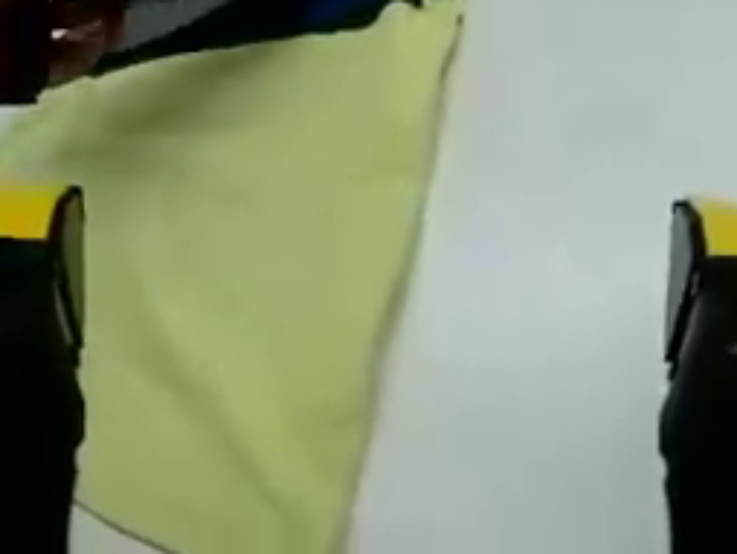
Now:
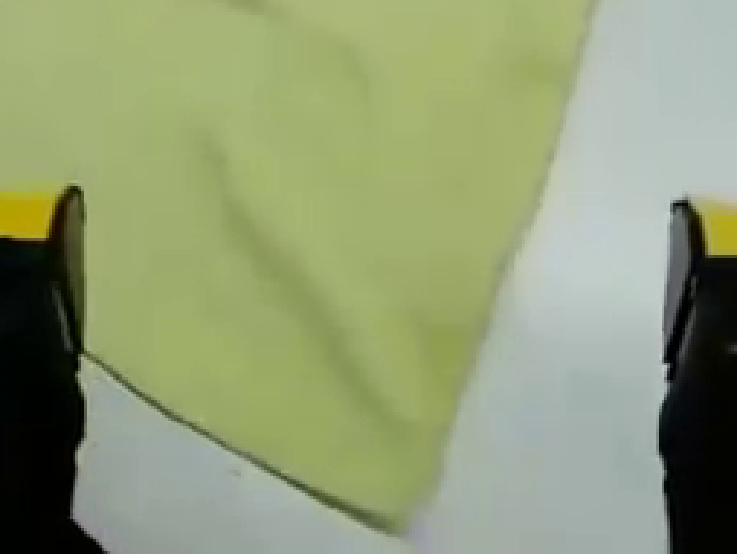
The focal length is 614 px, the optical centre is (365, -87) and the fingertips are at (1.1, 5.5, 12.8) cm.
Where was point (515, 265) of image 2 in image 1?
[392, 351]
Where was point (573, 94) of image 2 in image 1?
[432, 176]
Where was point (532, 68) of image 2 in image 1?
[389, 160]
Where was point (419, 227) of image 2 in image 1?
[295, 331]
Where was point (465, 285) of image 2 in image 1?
[340, 377]
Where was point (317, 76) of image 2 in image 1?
[205, 215]
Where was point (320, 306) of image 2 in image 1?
[220, 413]
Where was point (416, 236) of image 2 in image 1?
[294, 339]
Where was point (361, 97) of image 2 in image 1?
[241, 224]
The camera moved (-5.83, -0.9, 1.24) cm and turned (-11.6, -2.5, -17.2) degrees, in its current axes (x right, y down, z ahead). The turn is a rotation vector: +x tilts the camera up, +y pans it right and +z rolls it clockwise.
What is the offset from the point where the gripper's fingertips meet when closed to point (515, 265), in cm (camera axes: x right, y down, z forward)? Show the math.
In image 1: (392, 351)
Lens distortion: too large to triangulate
Estimated depth ≈ 13.7 cm
Right of the camera ≈ 3.9 cm
Down from the camera ≈ 9.1 cm
From the fingertips = (right, down, depth) − fingertips = (3.9, 9.1, 13.7) − (1.1, 5.5, 12.8) = (2.8, 3.6, 0.9) cm
Between the fingers? no
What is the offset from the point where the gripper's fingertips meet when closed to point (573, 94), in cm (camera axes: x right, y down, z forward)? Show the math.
In image 1: (432, 176)
Lens distortion: too large to triangulate
Estimated depth ≈ 18.1 cm
Right of the camera ≈ 6.6 cm
Down from the camera ≈ 5.7 cm
From the fingertips = (right, down, depth) − fingertips = (6.6, 5.7, 18.1) − (1.1, 5.5, 12.8) = (5.5, 0.2, 5.3) cm
Between the fingers? no
